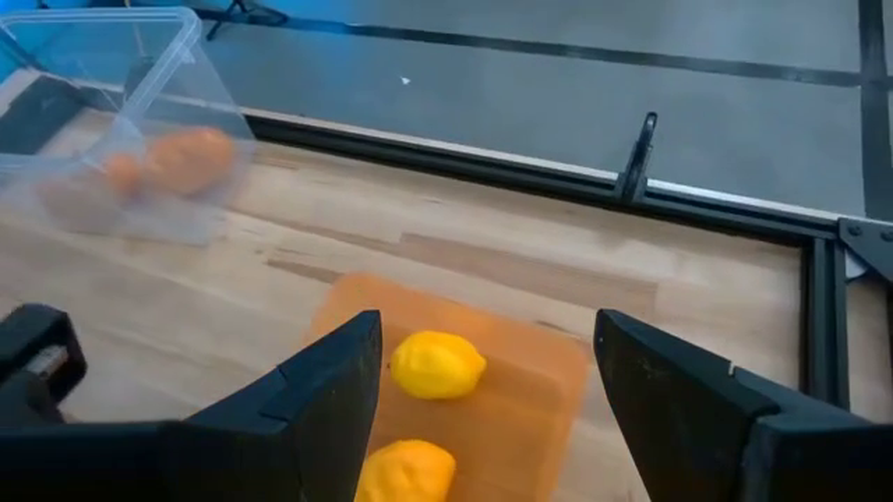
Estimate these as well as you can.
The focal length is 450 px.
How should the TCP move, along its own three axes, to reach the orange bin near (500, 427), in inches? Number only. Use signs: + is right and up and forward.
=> [0.8, -7.1, 6.6]
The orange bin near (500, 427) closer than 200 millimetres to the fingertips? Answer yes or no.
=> No.
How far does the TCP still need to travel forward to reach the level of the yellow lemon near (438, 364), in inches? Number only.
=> 6.7
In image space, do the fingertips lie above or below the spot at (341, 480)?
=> Above.
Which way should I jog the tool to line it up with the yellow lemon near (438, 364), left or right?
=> left
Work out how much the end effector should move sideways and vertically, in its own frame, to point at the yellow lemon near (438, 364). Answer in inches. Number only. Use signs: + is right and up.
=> [-0.9, -5.0]
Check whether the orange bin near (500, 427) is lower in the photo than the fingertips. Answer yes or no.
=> Yes.
